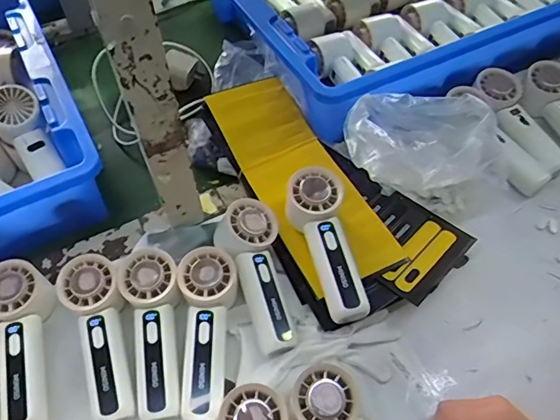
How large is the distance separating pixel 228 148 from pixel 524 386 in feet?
1.359

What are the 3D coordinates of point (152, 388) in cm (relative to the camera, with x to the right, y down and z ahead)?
(-11.6, 16.1, 43.2)

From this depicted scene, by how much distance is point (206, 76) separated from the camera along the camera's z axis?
0.722 meters

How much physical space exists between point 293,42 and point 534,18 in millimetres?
379

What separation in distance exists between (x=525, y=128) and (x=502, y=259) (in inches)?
8.63

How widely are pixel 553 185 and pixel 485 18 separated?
381mm

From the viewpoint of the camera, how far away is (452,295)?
538mm

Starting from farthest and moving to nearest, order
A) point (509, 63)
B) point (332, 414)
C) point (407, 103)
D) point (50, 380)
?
point (509, 63) → point (407, 103) → point (50, 380) → point (332, 414)

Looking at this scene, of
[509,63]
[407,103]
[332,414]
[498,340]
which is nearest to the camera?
[332,414]

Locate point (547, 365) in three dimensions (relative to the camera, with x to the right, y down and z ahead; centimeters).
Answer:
(28.0, 16.3, 51.4)

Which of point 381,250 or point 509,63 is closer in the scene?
point 381,250

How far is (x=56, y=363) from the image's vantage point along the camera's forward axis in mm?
469

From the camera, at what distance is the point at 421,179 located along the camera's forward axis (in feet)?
1.527

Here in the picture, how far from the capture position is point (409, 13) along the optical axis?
792mm

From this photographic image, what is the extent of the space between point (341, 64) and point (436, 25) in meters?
0.221

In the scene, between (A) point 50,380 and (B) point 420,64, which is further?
(B) point 420,64

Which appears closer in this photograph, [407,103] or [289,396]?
[289,396]

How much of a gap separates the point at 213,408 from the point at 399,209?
11.76 inches

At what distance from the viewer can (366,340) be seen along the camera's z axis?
1.618ft

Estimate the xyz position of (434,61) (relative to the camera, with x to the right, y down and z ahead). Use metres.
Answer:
(0.204, -0.197, 0.645)

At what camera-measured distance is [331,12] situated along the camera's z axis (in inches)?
31.92

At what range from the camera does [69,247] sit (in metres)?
0.545

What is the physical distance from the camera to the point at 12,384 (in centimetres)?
42.9
